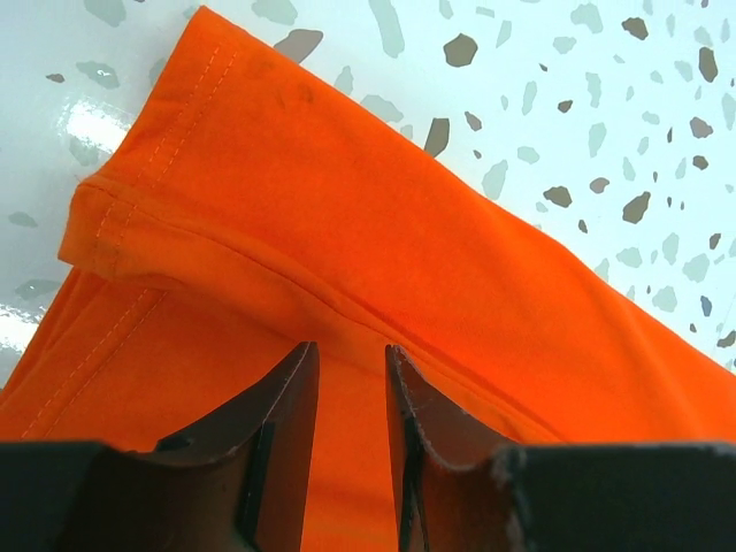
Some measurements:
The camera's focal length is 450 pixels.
The image puts point (92, 222) at a depth of 13.1 cm.
Relative to the camera, point (575, 339) sits at a depth of 23.9 cm.
The depth at point (332, 74) is 19.2 cm.
From the lens, point (12, 369) is about 16.1 cm away.
From the viewpoint of this photo, point (708, 161) is 27.8 cm away.
The real-world distance between point (708, 161) and point (575, 339) is approximately 15.3 cm.
The 3D distance between point (92, 222) and point (12, 369) comes to 7.6 cm.
The distance between the lens and point (616, 303) is 24.4 cm.
